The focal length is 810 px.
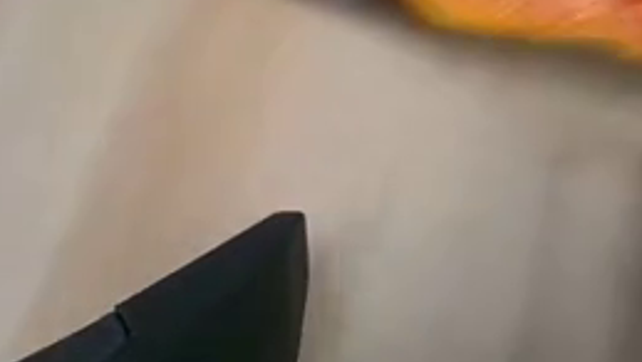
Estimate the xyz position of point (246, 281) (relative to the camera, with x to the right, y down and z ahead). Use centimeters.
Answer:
(-0.7, 1.0, 8.5)

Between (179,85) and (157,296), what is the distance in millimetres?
56

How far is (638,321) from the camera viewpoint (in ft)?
0.36

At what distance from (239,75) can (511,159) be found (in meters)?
0.04

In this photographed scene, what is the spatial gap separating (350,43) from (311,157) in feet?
0.07

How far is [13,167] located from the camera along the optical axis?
13.0 centimetres

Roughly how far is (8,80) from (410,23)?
0.214ft

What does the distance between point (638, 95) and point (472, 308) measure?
4.2 centimetres

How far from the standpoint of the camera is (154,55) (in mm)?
133

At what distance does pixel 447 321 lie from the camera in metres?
0.11

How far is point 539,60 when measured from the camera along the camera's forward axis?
122mm

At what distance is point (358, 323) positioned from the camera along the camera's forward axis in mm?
115

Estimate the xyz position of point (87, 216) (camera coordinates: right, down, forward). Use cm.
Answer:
(-3.4, 0.5, 12.6)

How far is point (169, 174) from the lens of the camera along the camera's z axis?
12.6 cm

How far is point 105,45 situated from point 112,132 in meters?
0.01

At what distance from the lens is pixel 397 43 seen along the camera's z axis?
0.416 feet

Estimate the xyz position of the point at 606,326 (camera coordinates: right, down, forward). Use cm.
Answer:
(4.0, 2.0, 11.0)

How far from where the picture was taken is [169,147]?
0.13 m
